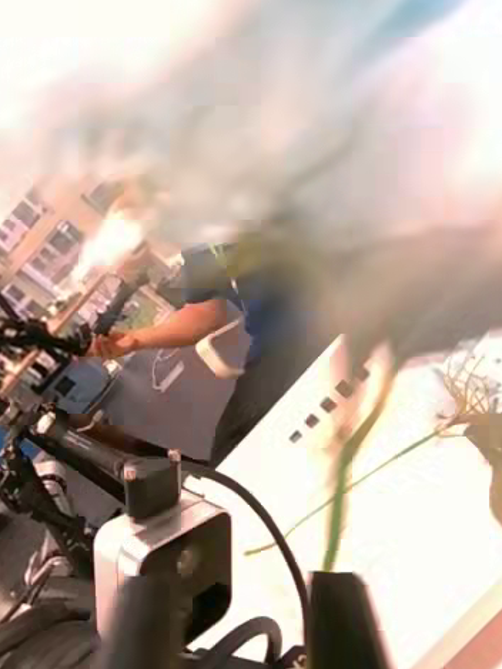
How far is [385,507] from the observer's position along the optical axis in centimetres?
55.8

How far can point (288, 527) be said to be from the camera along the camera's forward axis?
577mm

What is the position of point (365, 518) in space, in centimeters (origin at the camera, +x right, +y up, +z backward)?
(11.4, -18.3, -56.8)

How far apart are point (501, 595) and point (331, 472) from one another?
217 millimetres

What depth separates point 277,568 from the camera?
529 millimetres

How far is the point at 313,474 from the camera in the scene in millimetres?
599

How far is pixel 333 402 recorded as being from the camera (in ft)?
2.02

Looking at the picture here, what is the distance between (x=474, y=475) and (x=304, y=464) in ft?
0.57

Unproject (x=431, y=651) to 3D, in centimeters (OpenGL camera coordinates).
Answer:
(12.4, -21.8, -39.6)

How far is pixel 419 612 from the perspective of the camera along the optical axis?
460 mm

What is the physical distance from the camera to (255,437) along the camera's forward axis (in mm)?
615

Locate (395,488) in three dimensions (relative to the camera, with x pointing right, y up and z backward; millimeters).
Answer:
(142, -152, -563)

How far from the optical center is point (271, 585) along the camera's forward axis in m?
0.51

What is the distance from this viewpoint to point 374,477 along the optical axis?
58.6 centimetres
